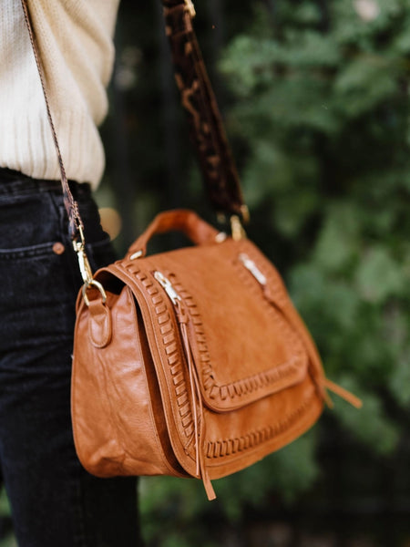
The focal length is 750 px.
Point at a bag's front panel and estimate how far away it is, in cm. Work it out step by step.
Pixel: (226, 355)
Edges: (188, 249), (261, 457)
Apparent size = √((261 − 188)² + (457 − 249)²) = 220 px
Actual size ≈ 24.2 cm
Distance from the camera = focal length × actual size ÷ apparent size = 750 × 24.2 ÷ 220 = 82.5 cm
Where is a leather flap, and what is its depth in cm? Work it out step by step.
Pixel: (229, 321)
Edges: (178, 250), (278, 390)
Apparent size = √((278 − 178)² + (390 − 250)²) = 172 px
Actual size ≈ 19.5 cm
Distance from the camera = focal length × actual size ÷ apparent size = 750 × 19.5 ÷ 172 = 85.0 cm
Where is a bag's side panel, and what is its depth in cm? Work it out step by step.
Pixel: (117, 398)
Edges: (108, 293), (128, 473)
Apparent size = √((128 − 108)² + (473 − 293)²) = 181 px
Actual size ≈ 18.2 cm
Distance from the camera = focal length × actual size ÷ apparent size = 750 × 18.2 ÷ 181 = 75.4 cm
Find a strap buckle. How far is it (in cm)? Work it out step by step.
Pixel: (83, 258)
Edges: (77, 227), (87, 285)
Apparent size = √((87 − 77)² + (285 − 227)²) = 59 px
Actual size ≈ 6.0 cm
Distance from the camera = focal length × actual size ÷ apparent size = 750 × 6.0 ÷ 59 = 76.3 cm
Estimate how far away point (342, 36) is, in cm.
110.1
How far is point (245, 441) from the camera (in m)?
0.806
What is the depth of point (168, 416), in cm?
72.5
